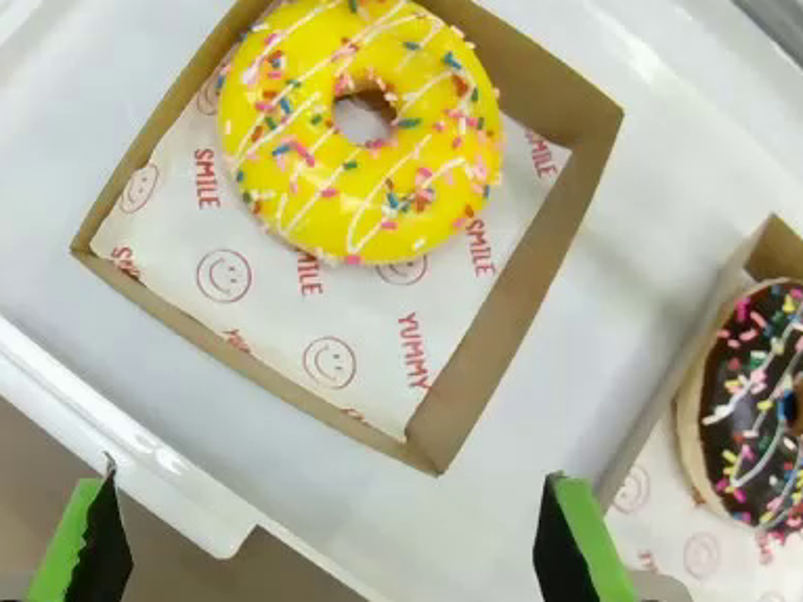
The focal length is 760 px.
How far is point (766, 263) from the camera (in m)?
0.254
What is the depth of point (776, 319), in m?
0.232
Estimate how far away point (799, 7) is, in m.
0.280
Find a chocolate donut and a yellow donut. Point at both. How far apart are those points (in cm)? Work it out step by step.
Chocolate donut: pixel (778, 403), depth: about 22.7 cm
Yellow donut: pixel (372, 204), depth: about 22.1 cm
Difference in the image plane: about 15.9 cm
Depth difference = 22.7 - 22.1 = 0.6 cm
Total distance = sqrt(difference in the image plane^2 + depth difference^2) = sqrt(15.9^2 + 0.6^2) = 15.9 cm
